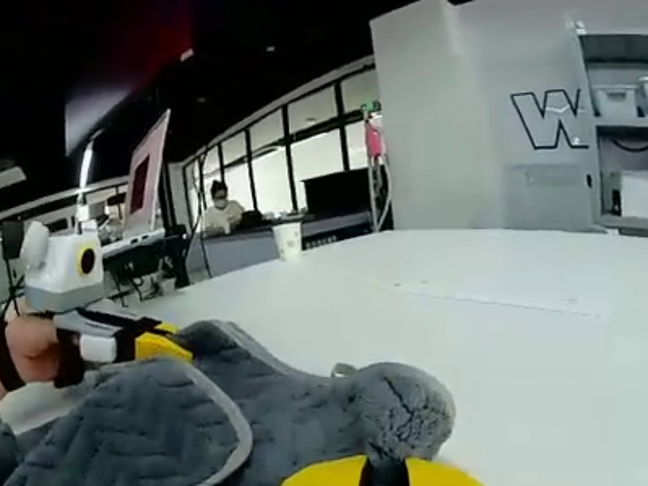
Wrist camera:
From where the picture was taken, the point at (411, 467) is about 0.08 m away.
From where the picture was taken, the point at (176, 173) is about 5.85 m away.
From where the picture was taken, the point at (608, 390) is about 0.14 m away.
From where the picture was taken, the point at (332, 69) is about 3.91 m away.
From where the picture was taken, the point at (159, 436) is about 0.13 m away.
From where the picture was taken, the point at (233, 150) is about 5.63 m away.
